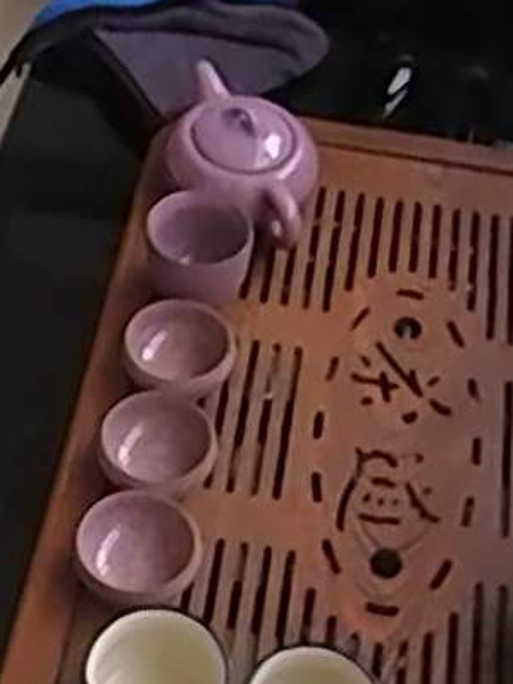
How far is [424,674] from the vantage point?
62.3cm

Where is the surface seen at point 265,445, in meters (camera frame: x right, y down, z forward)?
(0.006, 0.062, 0.704)

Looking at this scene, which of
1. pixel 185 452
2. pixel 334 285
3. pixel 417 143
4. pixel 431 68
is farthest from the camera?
pixel 431 68

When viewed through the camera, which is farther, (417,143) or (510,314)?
(417,143)

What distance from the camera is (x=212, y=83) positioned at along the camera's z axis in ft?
2.733

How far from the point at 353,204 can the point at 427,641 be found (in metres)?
0.335

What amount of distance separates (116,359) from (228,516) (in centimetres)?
11.6

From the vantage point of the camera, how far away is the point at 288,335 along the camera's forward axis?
29.99 inches

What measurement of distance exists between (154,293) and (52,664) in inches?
9.65

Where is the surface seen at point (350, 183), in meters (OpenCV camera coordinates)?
(0.066, -0.110, 0.853)

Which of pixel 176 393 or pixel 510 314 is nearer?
pixel 176 393

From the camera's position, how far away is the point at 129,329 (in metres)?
0.714

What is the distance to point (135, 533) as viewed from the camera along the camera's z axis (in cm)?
63.7

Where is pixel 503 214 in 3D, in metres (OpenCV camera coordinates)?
(0.173, -0.087, 0.845)

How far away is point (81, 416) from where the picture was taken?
27.24 inches

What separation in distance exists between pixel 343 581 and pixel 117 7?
1.645ft

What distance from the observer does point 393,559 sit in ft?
2.160

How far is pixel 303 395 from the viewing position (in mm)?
730

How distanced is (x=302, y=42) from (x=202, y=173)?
0.608ft

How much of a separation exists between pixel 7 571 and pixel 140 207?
0.287 m

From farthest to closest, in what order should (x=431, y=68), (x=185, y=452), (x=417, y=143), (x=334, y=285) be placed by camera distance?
(x=431, y=68), (x=417, y=143), (x=334, y=285), (x=185, y=452)

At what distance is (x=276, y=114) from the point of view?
0.807 m
